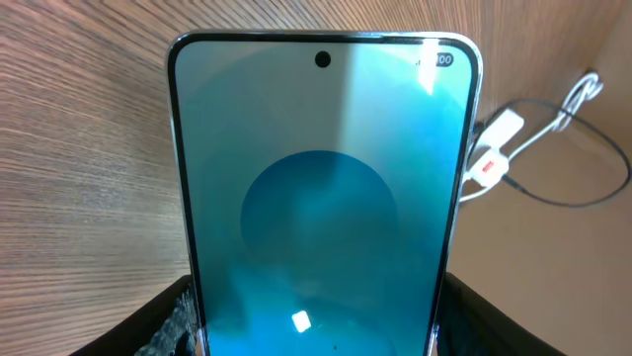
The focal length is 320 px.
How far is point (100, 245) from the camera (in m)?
0.17
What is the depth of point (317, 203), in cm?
7.9
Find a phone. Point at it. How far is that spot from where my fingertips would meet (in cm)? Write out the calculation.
Where the fingertips would meet: at (313, 292), depth ≈ 9.5 cm
Phone: at (321, 118), depth ≈ 7.2 cm
Forward = object depth - fingertip depth = 7.2 - 9.5 = -2.3 cm
Right of the fingertips ≈ 0.2 cm
Down from the fingertips ≈ -4.7 cm
Distance = sqrt(forward^2 + right^2 + down^2) = sqrt((-2.3)^2 + 0.2^2 + (-4.7)^2) = 5.2 cm
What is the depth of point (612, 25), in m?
0.46
